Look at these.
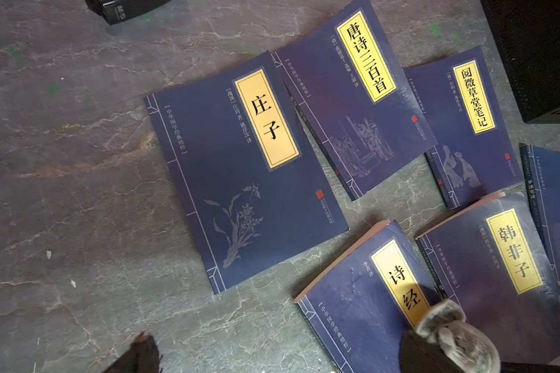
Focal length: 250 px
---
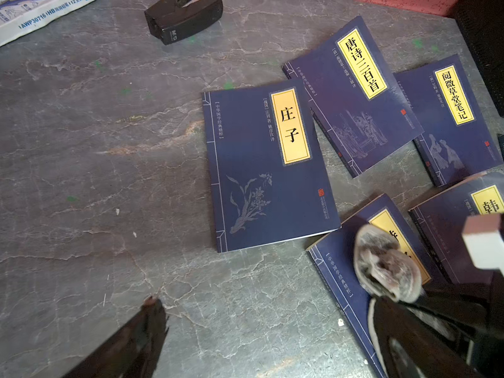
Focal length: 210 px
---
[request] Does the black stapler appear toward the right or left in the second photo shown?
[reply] left
